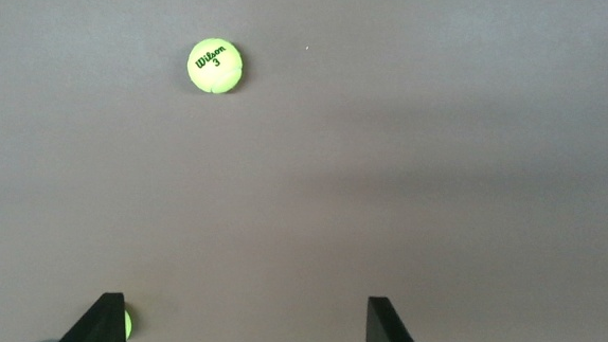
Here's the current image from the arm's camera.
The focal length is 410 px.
Is the gripper going to be short of the tennis ball at <213, 65> even after moving 580 mm in the direction it points? -> nope
Where do I need to move, side to side and up and down, to be pointing at the tennis ball at <213, 65>? Give it in millimeters. No need to be exact. -> 61 mm to the left, 152 mm up
